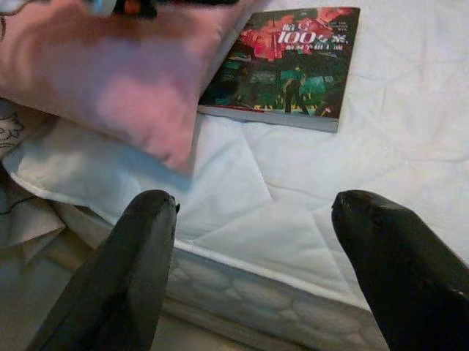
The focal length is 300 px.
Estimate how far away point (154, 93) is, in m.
0.250
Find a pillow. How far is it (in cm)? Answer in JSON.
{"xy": [117, 80], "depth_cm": 23.8}
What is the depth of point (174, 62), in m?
0.261
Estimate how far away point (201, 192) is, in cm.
27.7
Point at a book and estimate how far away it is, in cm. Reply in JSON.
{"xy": [289, 62], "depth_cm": 32.0}
